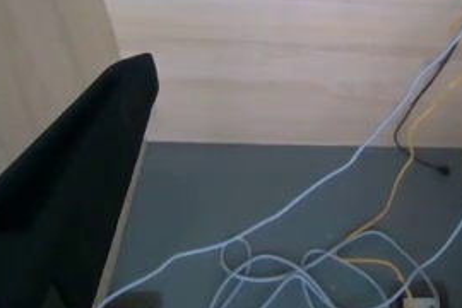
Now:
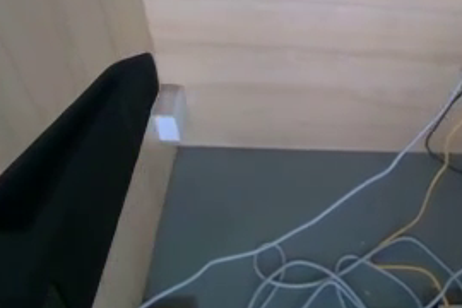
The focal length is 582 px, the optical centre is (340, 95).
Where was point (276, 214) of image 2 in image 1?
[243, 209]
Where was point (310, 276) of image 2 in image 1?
[276, 270]
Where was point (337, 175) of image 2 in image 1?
[302, 169]
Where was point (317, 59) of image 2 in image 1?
[280, 53]
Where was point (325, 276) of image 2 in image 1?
[291, 270]
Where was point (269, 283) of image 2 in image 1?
[234, 277]
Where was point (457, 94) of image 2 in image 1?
[423, 88]
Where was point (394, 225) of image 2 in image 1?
[361, 218]
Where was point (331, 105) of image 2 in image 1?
[297, 99]
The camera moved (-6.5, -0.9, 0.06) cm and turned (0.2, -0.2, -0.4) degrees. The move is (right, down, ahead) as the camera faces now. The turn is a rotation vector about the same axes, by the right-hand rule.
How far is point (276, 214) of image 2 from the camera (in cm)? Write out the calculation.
Match in image 1: (243, 209)
Lens distortion: small
Without the rotation = (243, 209) rotated by (-0.2, 0.2, 0.4) degrees = (244, 210)
Disparity in x = 244 - 276 = -32 px
Pixels from centre = 244 - 340 = -96 px
Depth = (focal length * move right - pixels from centre * move ahead) / disparity = (582 * (-6.5) - (-96) * 0.06) / (-32) = (-3783 - (-5.76)) / (-32) = -3777.24 / (-32) = 118.0 cm
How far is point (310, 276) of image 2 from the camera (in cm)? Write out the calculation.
Match in image 1: (276, 270)
Lens distortion: small
Without the rotation = (276, 270) rotated by (-0.2, 0.2, 0.4) degrees = (277, 272)
Disparity in x = 277 - 310 = -33 px
Pixels from centre = 277 - 340 = -63 px
Depth = (focal length * move right - pixels from centre * move ahead) / disparity = (582 * (-6.5) - (-63) * 0.06) / (-33) = (-3783 - (-3.78)) / (-33) = -3779.22 / (-33) = 114.5 cm
